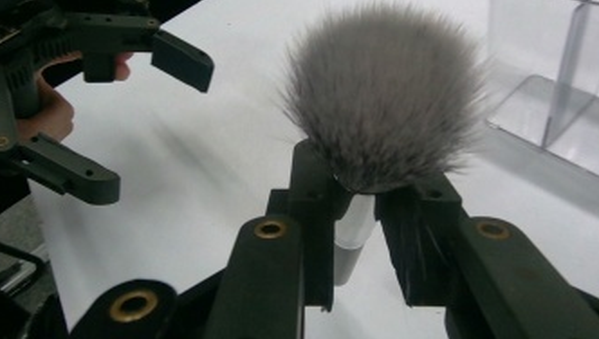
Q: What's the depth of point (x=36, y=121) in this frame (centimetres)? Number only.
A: 24.8
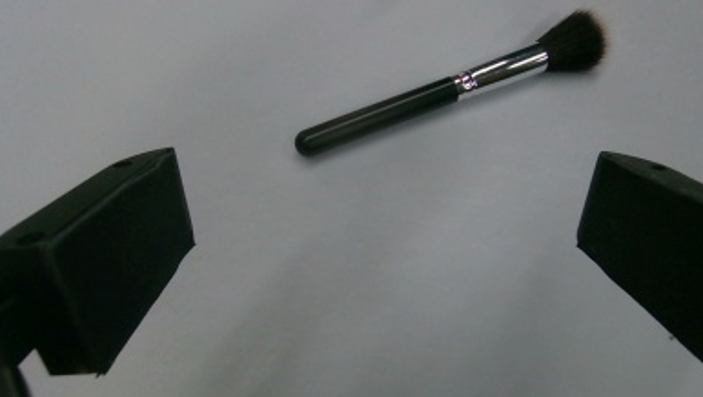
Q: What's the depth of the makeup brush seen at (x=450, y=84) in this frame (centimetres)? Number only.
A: 17.4
